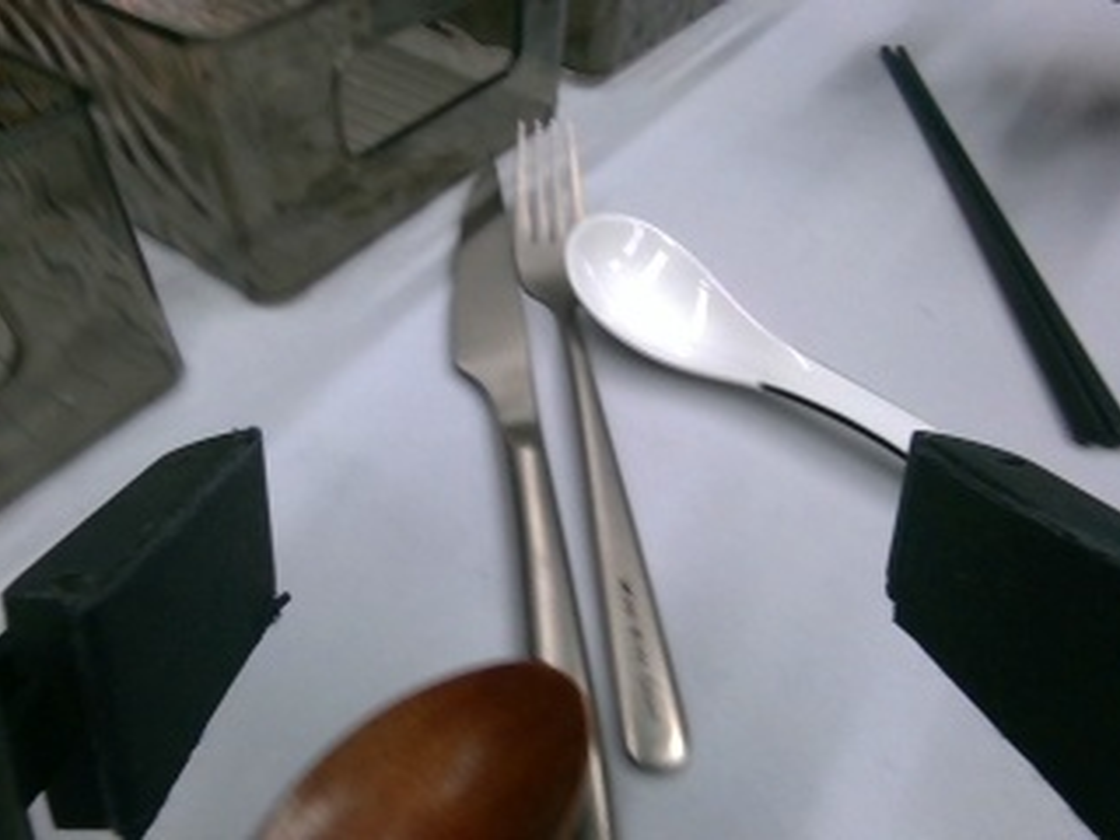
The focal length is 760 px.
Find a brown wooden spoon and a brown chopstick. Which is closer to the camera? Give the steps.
Brown wooden spoon: at (460, 768), depth ≈ 12.3 cm
Brown chopstick: at (1093, 414), depth ≈ 20.5 cm
Depths: 12.3 < 20.5
Closer to the camera: brown wooden spoon
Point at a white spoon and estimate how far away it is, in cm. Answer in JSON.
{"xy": [652, 292], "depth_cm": 21.0}
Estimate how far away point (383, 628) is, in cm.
16.0
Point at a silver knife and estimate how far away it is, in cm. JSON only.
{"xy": [491, 341], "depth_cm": 21.1}
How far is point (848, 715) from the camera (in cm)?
15.3
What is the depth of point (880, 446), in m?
0.200
